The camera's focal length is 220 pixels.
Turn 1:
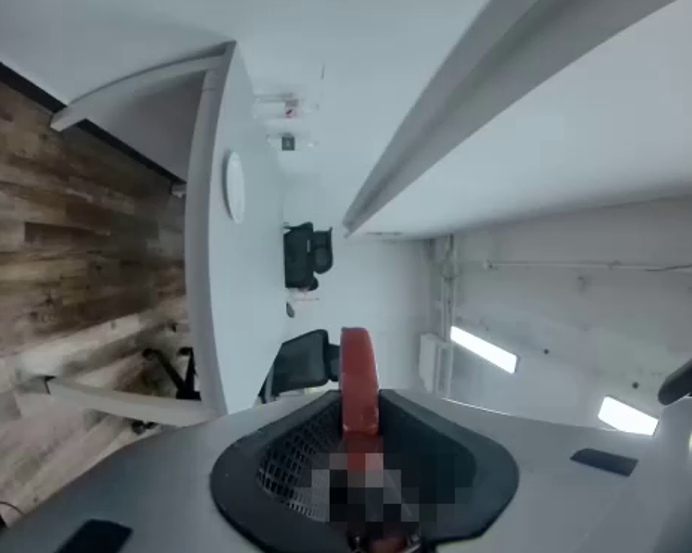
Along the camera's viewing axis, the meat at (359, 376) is 0.11 meters out.
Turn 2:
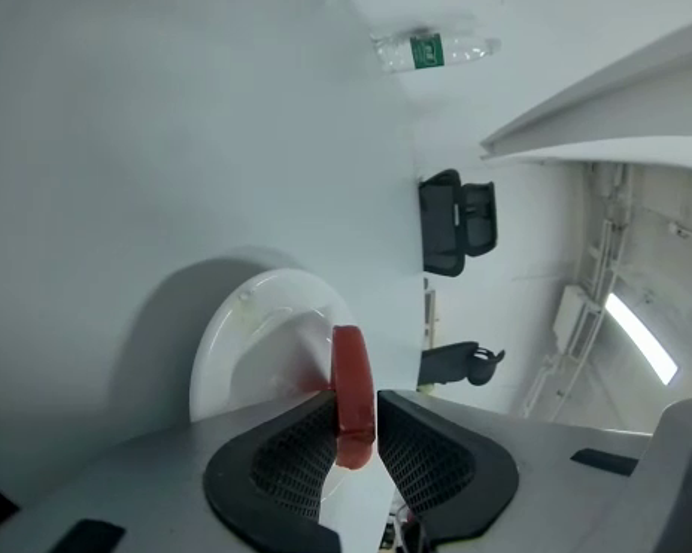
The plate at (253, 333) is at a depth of 0.08 meters.
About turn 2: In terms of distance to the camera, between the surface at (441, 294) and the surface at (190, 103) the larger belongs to the surface at (441, 294).
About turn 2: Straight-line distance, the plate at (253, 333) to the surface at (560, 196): 3.79 meters.
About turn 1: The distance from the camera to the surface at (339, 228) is 3.43 meters.
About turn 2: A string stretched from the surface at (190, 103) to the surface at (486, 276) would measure 3.58 meters.
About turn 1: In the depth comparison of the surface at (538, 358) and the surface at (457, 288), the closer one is the surface at (538, 358).
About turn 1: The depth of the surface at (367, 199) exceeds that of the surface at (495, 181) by 0.97 meters.
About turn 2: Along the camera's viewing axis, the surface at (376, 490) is 0.27 meters out.
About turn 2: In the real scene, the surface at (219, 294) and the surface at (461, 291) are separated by 3.56 meters, point to point.
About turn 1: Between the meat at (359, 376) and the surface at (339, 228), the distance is 3.42 meters.
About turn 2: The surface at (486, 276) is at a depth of 2.95 meters.
